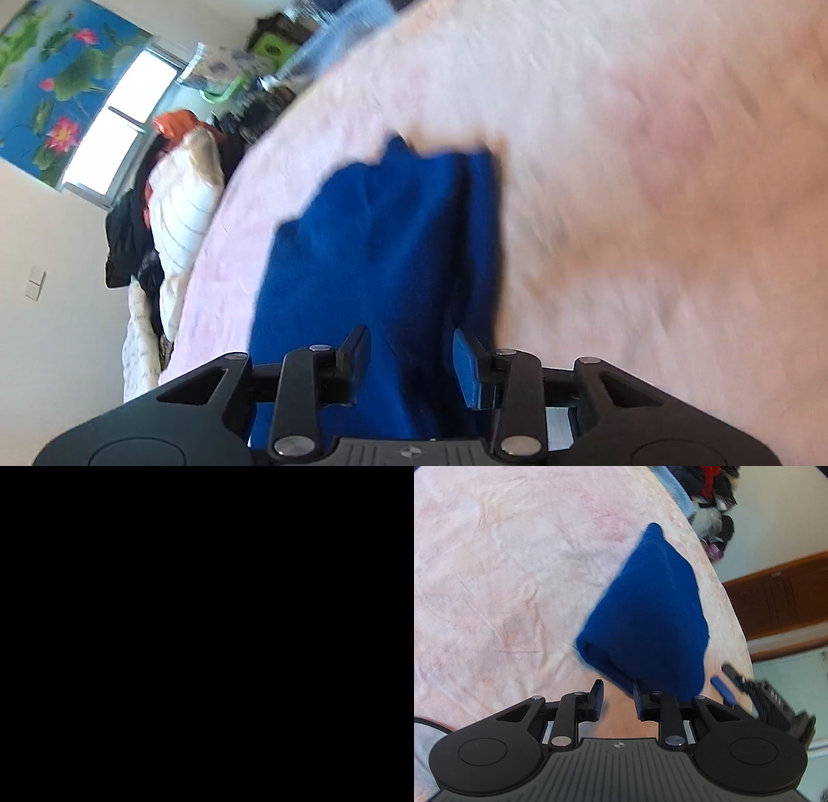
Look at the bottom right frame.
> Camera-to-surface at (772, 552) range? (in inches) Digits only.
59.5
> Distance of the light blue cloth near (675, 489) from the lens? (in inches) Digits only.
24.8
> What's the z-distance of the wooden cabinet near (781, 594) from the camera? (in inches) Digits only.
66.3
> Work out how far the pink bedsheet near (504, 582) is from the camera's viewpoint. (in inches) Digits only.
5.8
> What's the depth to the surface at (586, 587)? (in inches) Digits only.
8.3
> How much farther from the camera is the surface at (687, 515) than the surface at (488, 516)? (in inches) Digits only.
21.1
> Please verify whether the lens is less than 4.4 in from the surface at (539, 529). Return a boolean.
false
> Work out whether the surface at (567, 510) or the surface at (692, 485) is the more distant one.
surface at (692, 485)
